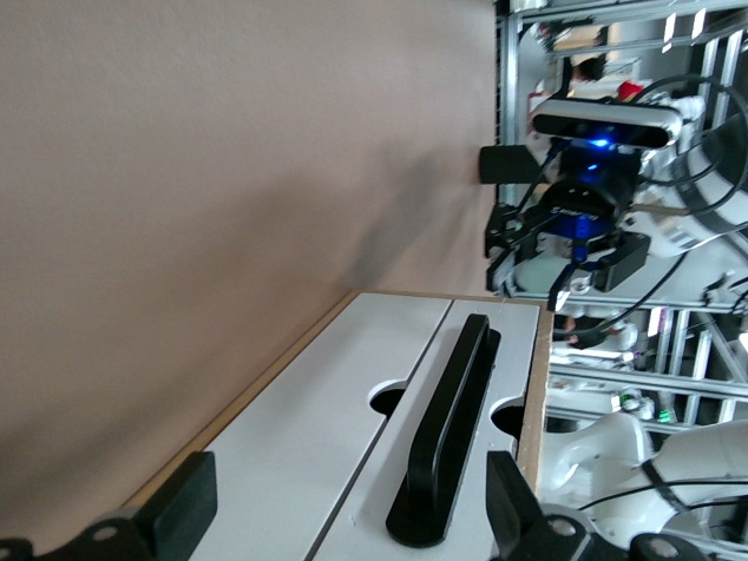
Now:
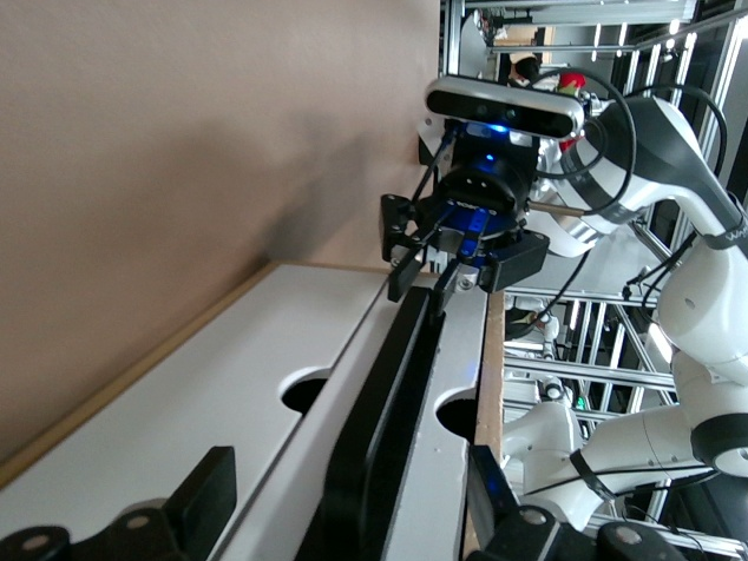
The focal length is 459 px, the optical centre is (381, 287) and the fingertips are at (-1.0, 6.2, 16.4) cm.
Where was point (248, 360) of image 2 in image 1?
[341, 374]
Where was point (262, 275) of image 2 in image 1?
[346, 302]
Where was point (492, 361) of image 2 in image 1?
[539, 375]
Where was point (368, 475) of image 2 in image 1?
[439, 457]
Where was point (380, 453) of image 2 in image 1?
[447, 443]
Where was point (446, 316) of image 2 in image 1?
[501, 337]
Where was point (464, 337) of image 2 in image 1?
[516, 355]
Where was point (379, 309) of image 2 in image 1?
[445, 331]
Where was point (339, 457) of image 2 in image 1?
[418, 443]
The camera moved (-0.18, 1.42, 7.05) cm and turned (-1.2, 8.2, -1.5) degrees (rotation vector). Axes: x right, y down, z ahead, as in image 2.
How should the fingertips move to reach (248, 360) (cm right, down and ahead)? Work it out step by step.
In image 1: (341, 374)
Lens distortion: small
Corrected for the turn = (341, 374) rotated by (1.2, -8.2, 1.5) degrees = (272, 364)
Disparity in x = 272 − 248 = 24 px
Pixels from centre = 272 − 381 = -109 px
Depth = (focal length × move right − pixels from centre × move ahead) / disparity = (459 × (-0.18) − (-109) × 7.05) / 24 = (-82.62 − (-768.45)) / 24 = 685.83 / 24 = 28.6 cm
Right of the camera = (x − centre x) × depth / focal length = (248 − 381) × 28.6 / 459 = -8.3 cm
Down from the camera = (y − centre y) × depth / focal length = (360 − 287) × 28.6 / 459 = 4.5 cm
Offset = (right, down, depth) − fingertips = (-8.3, 4.5, 28.6) − (-1.0, 6.2, 16.4) = (-7.3, -1.7, 12.2) cm
Between the fingers? no
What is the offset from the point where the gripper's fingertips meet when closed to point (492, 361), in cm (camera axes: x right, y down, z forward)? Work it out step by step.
In image 1: (539, 375)
Lens distortion: small
Corrected for the turn = (539, 375) rotated by (1.2, -8.2, 1.5) degrees = (466, 365)
Disparity in x = 466 − 492 = -26 px
Pixels from centre = 466 − 381 = 85 px
Depth = (focal length × move right − pixels from centre × move ahead) / disparity = (459 × (-0.18) − 85 × 7.05) / (-26) = (-82.62 − 599.25) / (-26) = -681.87 / (-26) = 26.2 cm
Right of the camera = (x − centre x) × depth / focal length = (492 − 381) × 26.2 / 459 = 6.3 cm
Down from the camera = (y − centre y) × depth / focal length = (361 − 287) × 26.2 / 459 = 4.2 cm
Offset = (right, down, depth) − fingertips = (6.3, 4.2, 26.2) − (-1.0, 6.2, 16.4) = (7.3, -2.0, 9.8) cm
Between the fingers? no
